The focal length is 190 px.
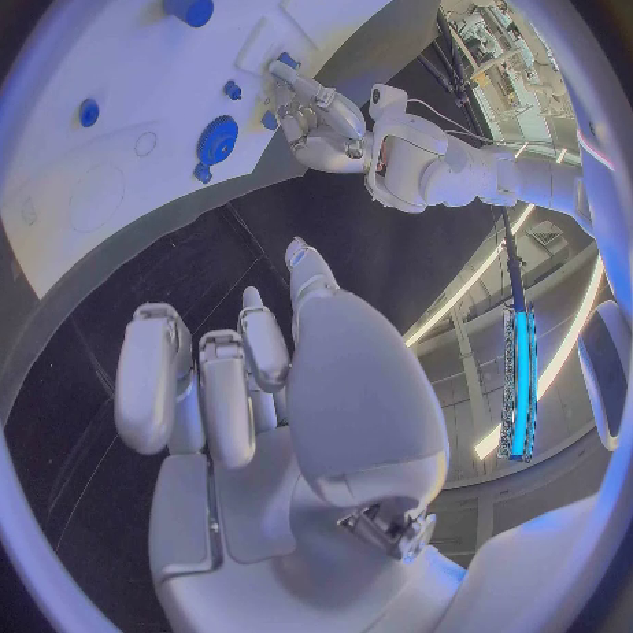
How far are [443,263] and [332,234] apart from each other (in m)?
0.797

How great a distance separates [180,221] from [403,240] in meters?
1.084

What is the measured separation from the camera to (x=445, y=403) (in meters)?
2.333

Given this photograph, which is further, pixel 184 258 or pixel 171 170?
pixel 184 258

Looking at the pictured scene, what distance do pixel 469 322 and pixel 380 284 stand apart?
8.520 ft

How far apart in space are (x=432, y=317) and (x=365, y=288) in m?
1.781

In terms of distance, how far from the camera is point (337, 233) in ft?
3.138

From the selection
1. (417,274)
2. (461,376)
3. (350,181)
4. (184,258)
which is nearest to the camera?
(184,258)

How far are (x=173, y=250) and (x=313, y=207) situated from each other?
2.200ft

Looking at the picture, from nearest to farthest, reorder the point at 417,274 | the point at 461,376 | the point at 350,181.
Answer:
the point at 350,181 → the point at 417,274 → the point at 461,376

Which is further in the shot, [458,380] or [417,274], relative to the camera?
[458,380]

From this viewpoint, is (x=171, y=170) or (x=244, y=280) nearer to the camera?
(x=171, y=170)

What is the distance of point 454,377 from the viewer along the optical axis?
2333 mm

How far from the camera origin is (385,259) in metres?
1.042

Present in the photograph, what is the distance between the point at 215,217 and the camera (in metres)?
0.730

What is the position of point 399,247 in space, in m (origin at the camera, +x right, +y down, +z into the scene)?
(0.496, -0.329, 1.013)

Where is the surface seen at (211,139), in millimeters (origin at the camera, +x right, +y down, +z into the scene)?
(-123, -170, 159)

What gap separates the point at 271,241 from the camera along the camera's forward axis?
926 millimetres

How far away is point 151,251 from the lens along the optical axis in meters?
0.510

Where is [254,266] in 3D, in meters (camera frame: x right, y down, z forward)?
(-0.312, -0.201, 0.881)

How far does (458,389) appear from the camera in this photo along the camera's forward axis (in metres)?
2.262

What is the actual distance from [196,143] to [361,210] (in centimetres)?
88.9

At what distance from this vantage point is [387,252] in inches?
40.29
